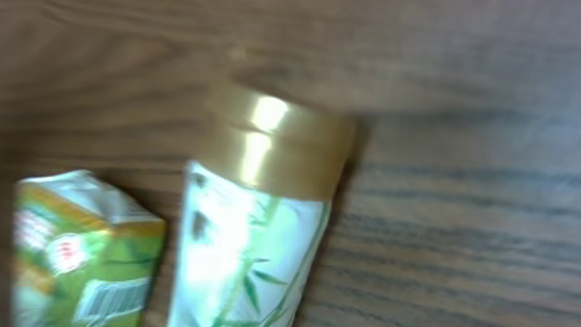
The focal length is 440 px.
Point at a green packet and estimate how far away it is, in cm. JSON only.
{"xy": [89, 235], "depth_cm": 16.2}
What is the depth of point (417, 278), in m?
0.156
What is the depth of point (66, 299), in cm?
16.6
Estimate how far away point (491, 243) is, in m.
0.145
